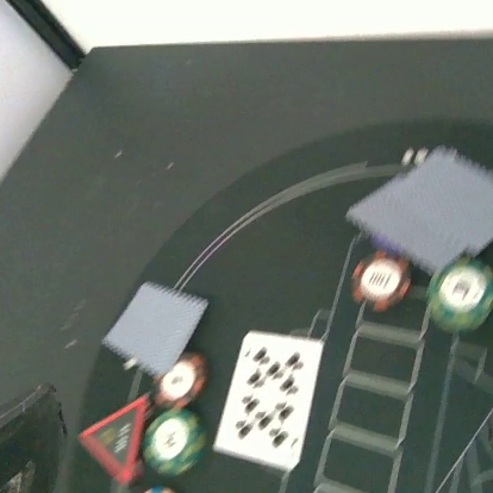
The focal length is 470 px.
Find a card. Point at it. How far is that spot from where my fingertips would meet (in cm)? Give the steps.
Where the fingertips would meet: pixel (277, 413), depth ≈ 9.6 cm
Card: pixel (267, 407), depth ≈ 32.9 cm
Ahead = object depth - fingertip depth = 32.9 - 9.6 = 23.3 cm
Right of the fingertips ≈ -0.1 cm
Down from the fingertips ≈ 7.7 cm
Distance = √(ahead² + right² + down²) = √(23.3² + (-0.1)² + 7.7²) = 24.5 cm
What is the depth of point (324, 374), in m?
0.325
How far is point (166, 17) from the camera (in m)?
0.579
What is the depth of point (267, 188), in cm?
42.6
